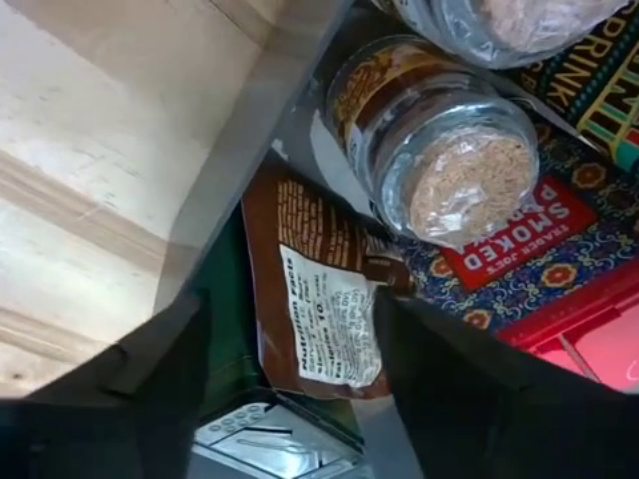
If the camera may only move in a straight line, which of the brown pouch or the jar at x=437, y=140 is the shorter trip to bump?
the jar
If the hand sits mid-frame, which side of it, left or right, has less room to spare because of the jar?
right
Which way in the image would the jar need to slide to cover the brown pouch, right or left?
left
